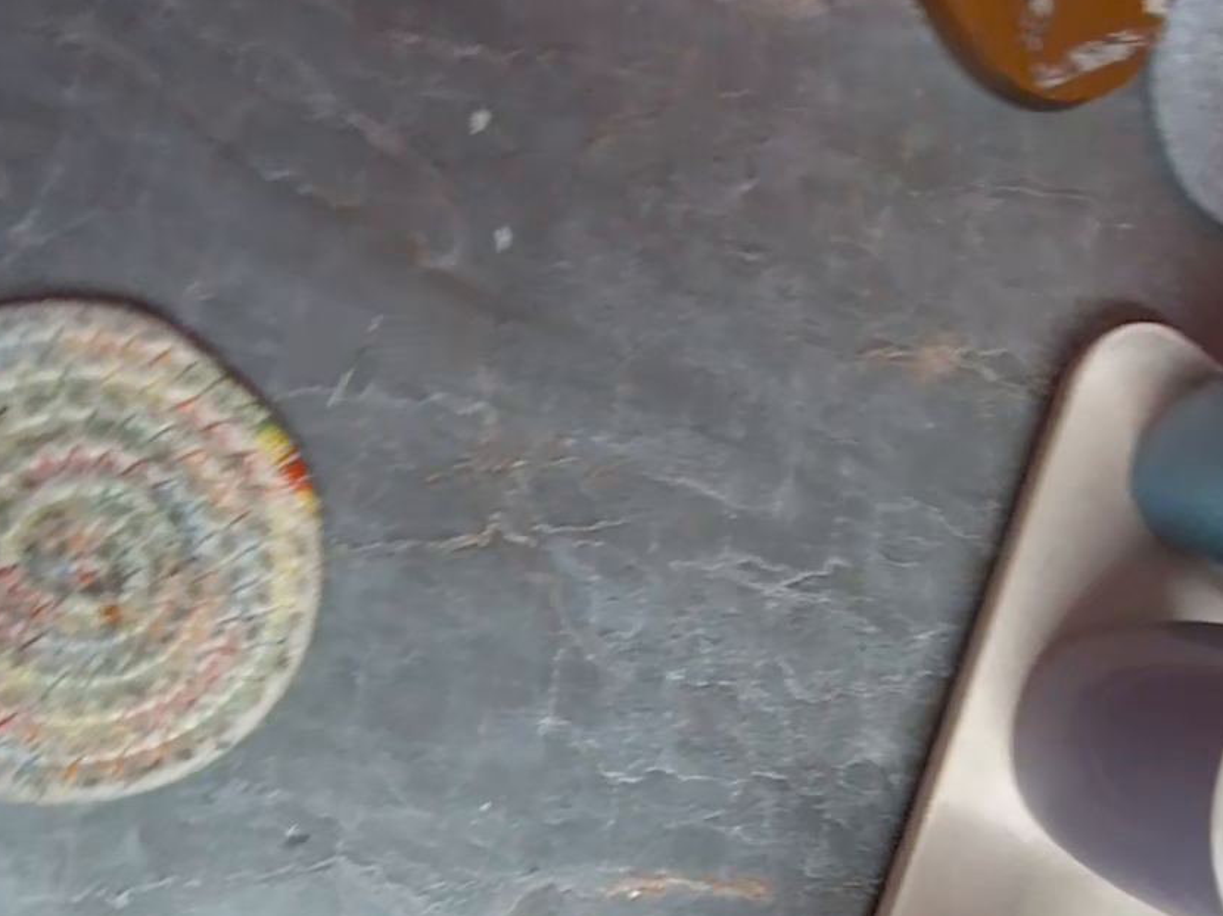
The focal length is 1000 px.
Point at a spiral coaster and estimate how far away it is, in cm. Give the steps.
Position in the image: (50, 526)
Opposite edges: (50, 302), (50, 801)
Size in the image = 801 − 302 = 499 px
Actual size ≈ 10.6 cm
Distance = focal length × actual size / size in the image = 1000 × 10.6 / 499 = 21.2 cm
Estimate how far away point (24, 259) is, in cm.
22.7
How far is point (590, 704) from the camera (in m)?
0.28
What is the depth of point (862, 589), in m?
0.32
